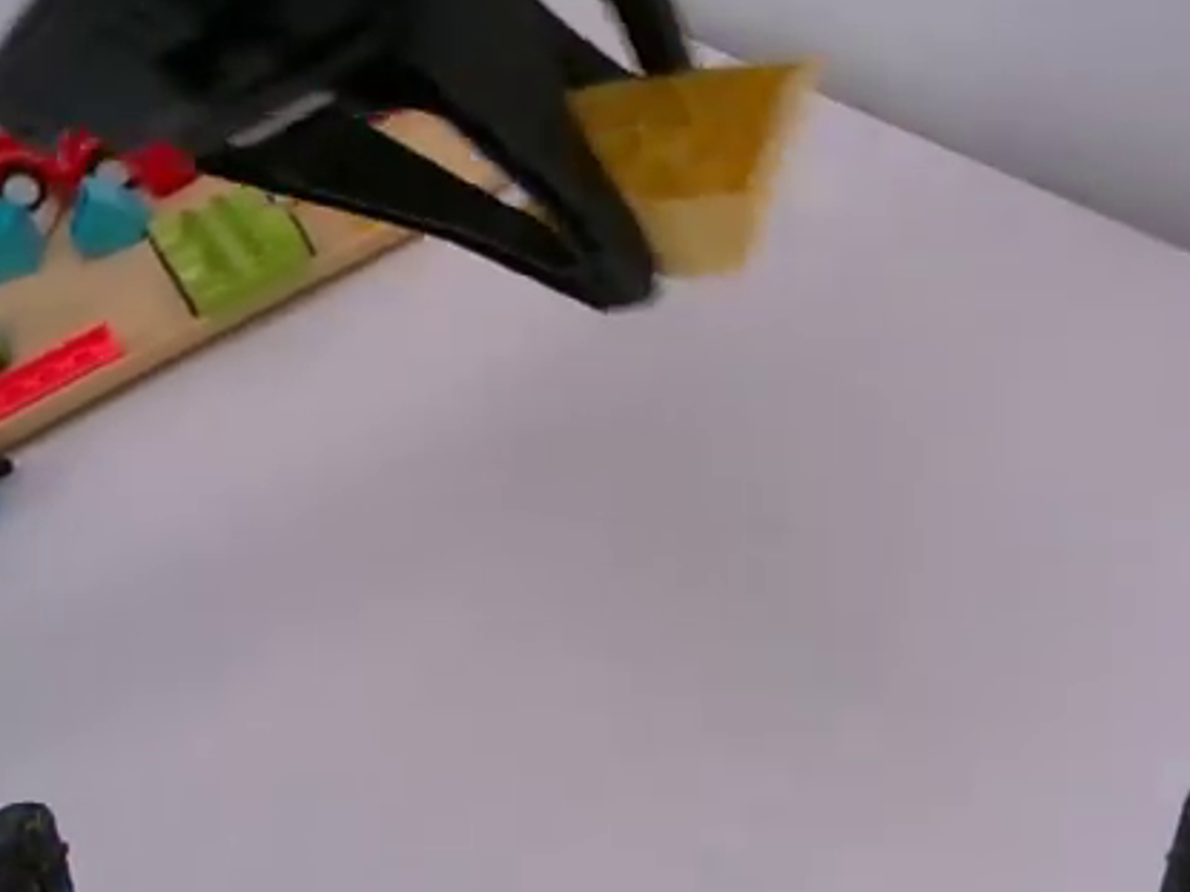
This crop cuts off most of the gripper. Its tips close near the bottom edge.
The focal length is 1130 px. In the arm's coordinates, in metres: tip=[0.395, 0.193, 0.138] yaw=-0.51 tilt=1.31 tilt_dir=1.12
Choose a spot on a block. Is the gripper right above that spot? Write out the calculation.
Block: at (701, 153)
Going straight down, the gripper lands: below the picture
Offset right in the picture ≈ 0.014 m
Offset up in the picture ≈ 0.122 m
Picture right, in the arm's axes = (cos(yaw), sin(yaw)) = (cos(-0.51), sin(-0.51)) = (0.873, -0.488)
Picture up, in the arm's axes = (-sin(yaw), cos(yaw)) = (0.488, 0.873)
Move = offset right * picture right + offset up * picture up = 0.014 * (0.873, -0.488) + 0.122 * (0.488, 0.873) = (0.072, 0.100) m
New position = tip + move = (0.395, 0.193) + (0.072, 0.100) = (0.467, 0.293) m
Distance to move = sqrt(0.072^2 + 0.100^2) = 0.123 m
Lined up (within 0.02 m)? 0.123 >= 0.02, so no
